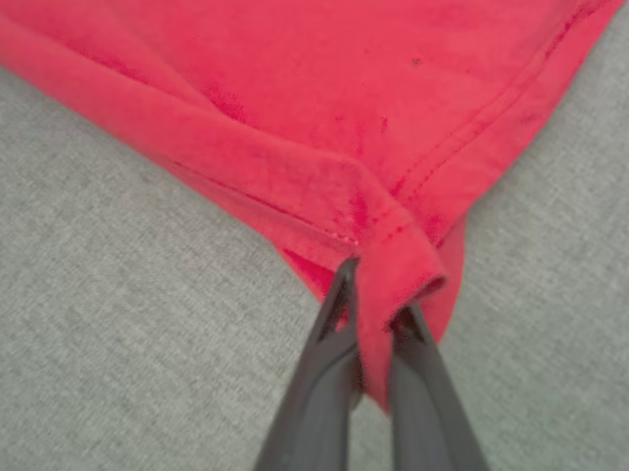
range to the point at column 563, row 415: 12.9 cm
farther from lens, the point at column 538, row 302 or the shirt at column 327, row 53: the shirt at column 327, row 53
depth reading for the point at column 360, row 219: 14.3 cm
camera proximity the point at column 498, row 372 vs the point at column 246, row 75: the point at column 498, row 372
